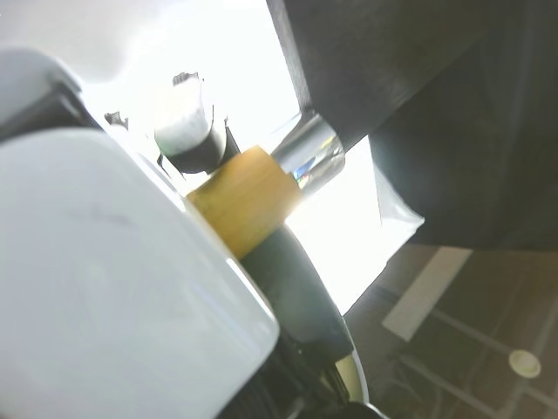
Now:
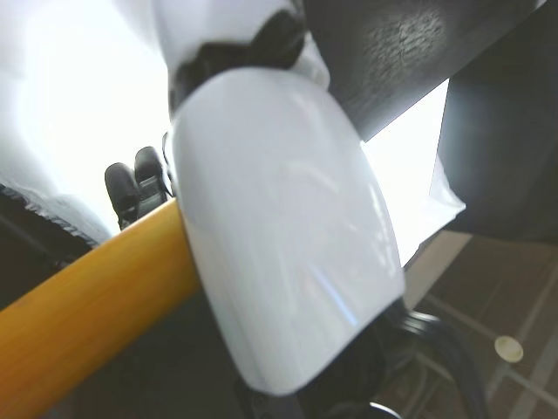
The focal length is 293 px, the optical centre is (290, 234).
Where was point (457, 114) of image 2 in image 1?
[391, 133]
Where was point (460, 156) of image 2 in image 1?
[407, 172]
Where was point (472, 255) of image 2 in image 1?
[476, 266]
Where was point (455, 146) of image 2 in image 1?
[398, 163]
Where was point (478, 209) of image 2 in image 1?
[443, 222]
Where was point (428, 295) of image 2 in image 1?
[432, 310]
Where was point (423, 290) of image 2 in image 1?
[427, 305]
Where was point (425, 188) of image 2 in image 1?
[373, 206]
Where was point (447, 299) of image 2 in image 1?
[453, 314]
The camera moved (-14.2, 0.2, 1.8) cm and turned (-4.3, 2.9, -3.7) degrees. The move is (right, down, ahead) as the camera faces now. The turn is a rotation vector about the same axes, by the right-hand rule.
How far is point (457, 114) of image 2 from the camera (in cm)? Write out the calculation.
Match in image 1: (391, 133)
Lens distortion: too large to triangulate
Depth ≈ 56.8 cm
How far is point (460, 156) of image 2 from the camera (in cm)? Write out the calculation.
Match in image 1: (407, 172)
Lens distortion: too large to triangulate
Depth ≈ 64.3 cm
